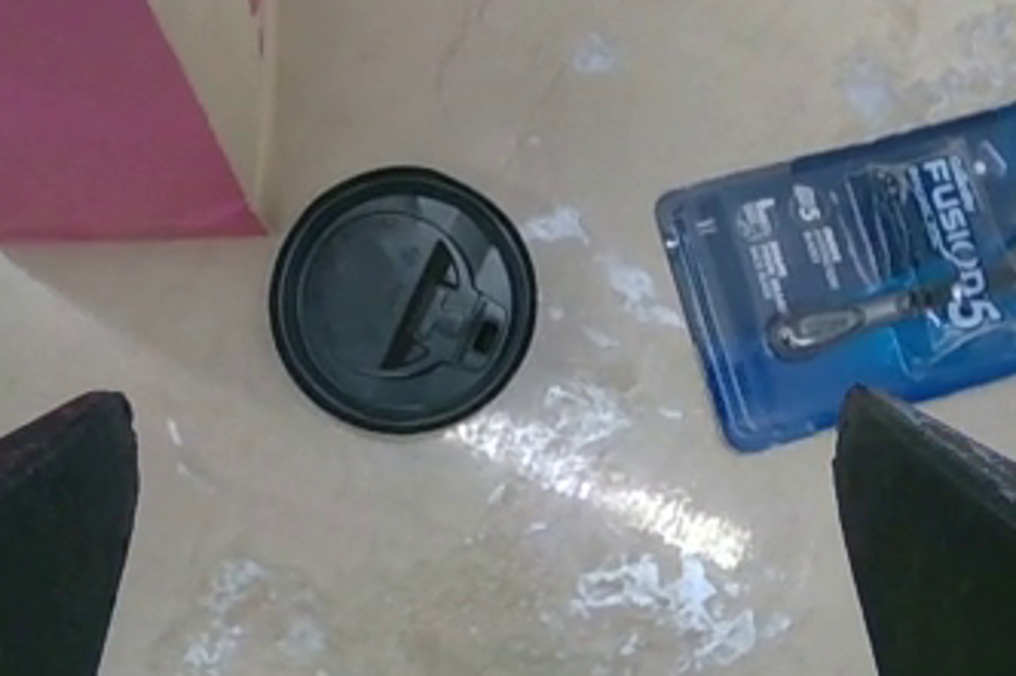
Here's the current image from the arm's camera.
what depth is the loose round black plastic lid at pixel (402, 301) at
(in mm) 429
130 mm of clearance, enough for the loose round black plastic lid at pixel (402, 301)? yes
